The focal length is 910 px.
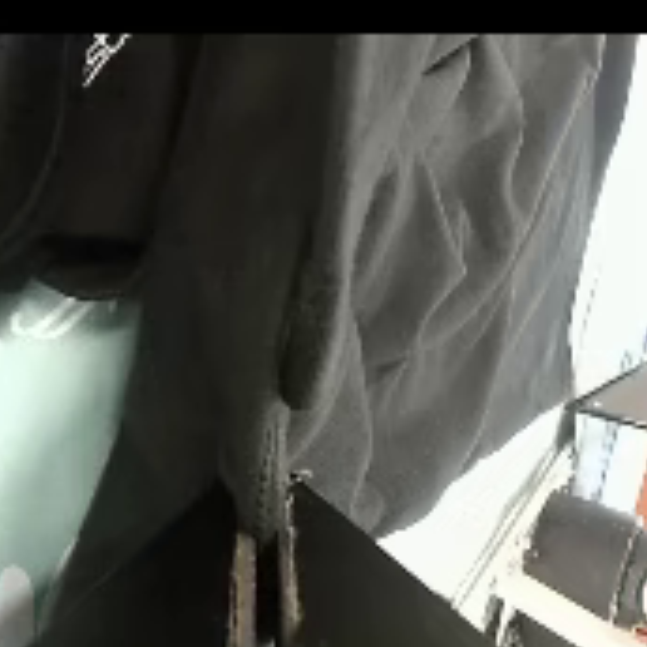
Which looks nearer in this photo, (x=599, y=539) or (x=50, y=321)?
(x=50, y=321)

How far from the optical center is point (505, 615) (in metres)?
0.715

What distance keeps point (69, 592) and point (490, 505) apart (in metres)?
0.453

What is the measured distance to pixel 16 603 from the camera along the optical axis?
204 millimetres

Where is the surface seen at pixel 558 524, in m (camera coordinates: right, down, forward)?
(0.203, 0.174, 0.786)

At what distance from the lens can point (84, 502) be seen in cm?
21.8

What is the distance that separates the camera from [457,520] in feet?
1.817

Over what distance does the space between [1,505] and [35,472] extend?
0.44 inches

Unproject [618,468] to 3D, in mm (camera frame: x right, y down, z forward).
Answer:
(303, 149, 940)

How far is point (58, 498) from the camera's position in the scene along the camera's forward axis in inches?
8.24

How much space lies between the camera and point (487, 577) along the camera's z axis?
657 mm

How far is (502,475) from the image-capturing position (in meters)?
0.639

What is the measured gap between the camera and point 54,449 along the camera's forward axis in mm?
204

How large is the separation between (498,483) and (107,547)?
456 mm

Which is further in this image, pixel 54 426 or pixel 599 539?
pixel 599 539

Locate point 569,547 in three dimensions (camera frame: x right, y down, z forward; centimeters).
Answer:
(20.9, 19.0, 77.1)

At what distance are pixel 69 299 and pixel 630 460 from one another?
84.0 centimetres

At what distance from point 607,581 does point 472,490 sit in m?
0.254

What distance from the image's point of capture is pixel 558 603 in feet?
2.228

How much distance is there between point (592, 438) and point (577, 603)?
0.635 feet
